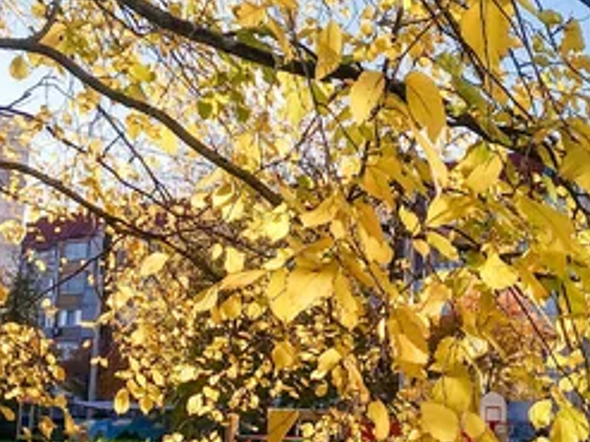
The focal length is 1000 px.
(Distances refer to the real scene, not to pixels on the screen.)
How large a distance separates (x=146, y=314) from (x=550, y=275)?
4268 mm

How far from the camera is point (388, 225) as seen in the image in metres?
2.17

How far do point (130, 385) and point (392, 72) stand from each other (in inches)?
103

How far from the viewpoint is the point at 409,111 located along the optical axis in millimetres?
1122

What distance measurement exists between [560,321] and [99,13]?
3.59 metres

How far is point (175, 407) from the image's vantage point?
21.7 m

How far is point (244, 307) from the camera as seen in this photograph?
257 centimetres

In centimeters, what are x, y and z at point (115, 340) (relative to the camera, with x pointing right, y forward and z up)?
(-84, 493, -57)

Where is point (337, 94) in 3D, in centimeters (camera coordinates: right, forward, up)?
(10, 239, 30)

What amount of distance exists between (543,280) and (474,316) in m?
0.12

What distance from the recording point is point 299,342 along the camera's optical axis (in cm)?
431

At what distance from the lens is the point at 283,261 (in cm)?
137

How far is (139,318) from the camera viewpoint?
16.9ft

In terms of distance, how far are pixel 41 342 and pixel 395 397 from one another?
2785 millimetres

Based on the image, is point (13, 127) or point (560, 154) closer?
point (560, 154)

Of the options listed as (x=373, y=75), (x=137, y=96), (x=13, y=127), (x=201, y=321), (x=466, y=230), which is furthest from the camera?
(x=13, y=127)

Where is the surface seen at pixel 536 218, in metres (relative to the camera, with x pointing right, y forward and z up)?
(0.27, 1.11, 0.00)

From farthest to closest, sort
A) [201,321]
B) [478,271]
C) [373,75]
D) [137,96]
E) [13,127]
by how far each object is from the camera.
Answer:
[13,127] > [201,321] > [137,96] > [478,271] > [373,75]

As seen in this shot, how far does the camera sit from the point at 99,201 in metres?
4.79

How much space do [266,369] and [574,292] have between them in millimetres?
4757

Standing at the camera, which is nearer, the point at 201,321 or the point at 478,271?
the point at 478,271

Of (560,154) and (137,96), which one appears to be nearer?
(560,154)

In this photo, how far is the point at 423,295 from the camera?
148 cm
